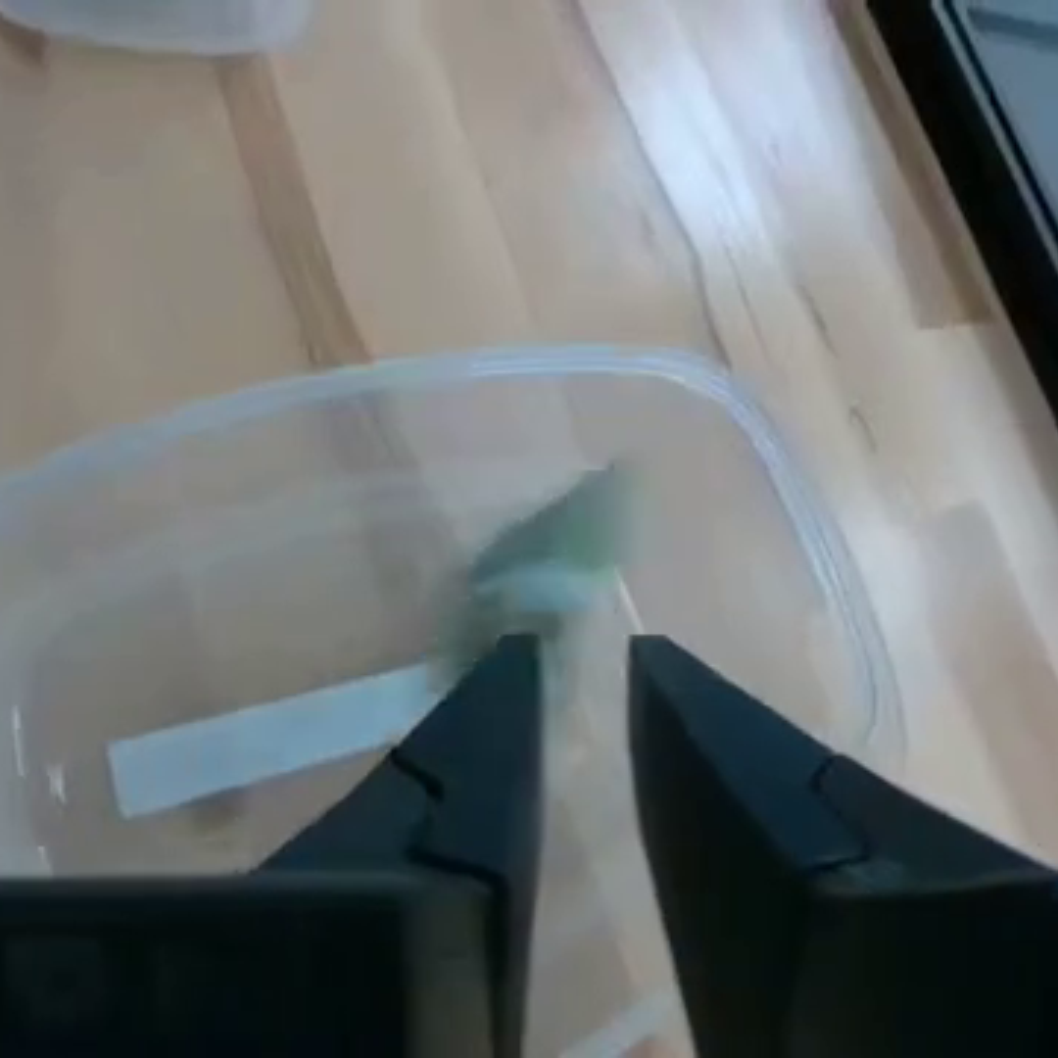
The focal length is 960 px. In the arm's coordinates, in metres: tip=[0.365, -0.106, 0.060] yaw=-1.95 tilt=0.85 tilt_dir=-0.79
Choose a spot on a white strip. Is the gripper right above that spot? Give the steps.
White strip: pixel (271, 739)
Spot straight below the gripper: (404, 772)
Error right in the image ≈ -0.024 m
Error up in the image ≈ 0.003 m
Image right, in the arm's axes = (cos(yaw), sin(yaw)) = (cos(-1.95), sin(-1.95)) = (-0.370, -0.929)
Image up, in the arm's axes = (-sin(yaw), cos(yaw)) = (0.929, -0.370)
Move = error right × image right + error up × image up = -0.024 × (-0.370, -0.929) + 0.003 × (0.929, -0.370) = (0.012, 0.021) m
Goal = tip + move = (0.365, -0.106) + (0.012, 0.021) = (0.377, -0.085) m
Distance to move = √(0.012² + 0.021²) = 0.024 m
Lined up (within 0.02 m)? 0.024 ≥ 0.02, so no
